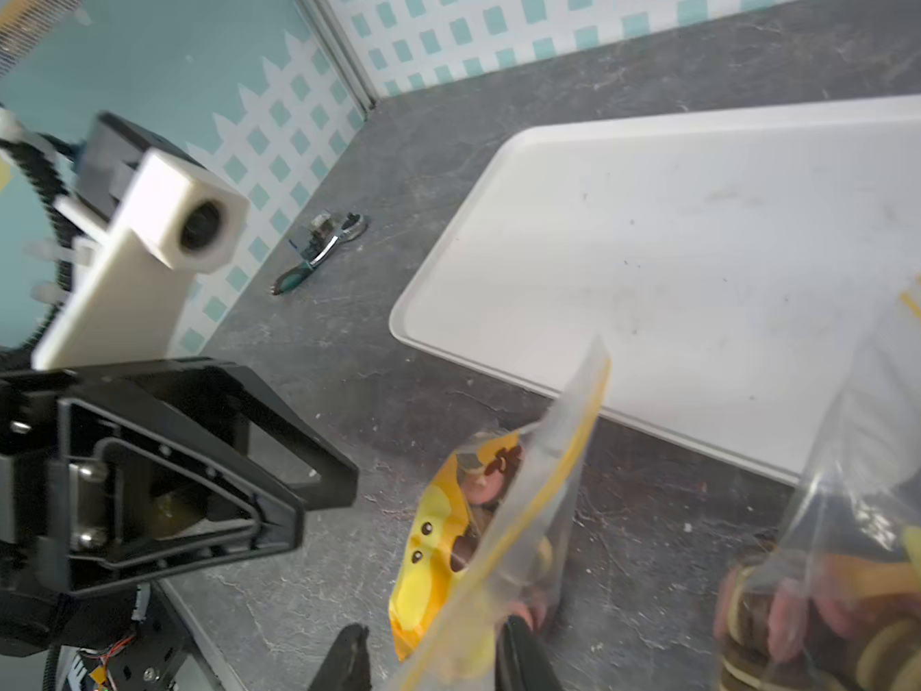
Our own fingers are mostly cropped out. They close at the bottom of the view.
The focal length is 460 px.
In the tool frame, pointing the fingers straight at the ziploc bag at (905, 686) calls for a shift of 16.0 cm to the right and 6.2 cm down.
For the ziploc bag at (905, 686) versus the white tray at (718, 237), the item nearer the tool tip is the ziploc bag.
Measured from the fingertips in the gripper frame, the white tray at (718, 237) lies 21.0 cm to the right, 3.5 cm up and 28.6 cm forward.
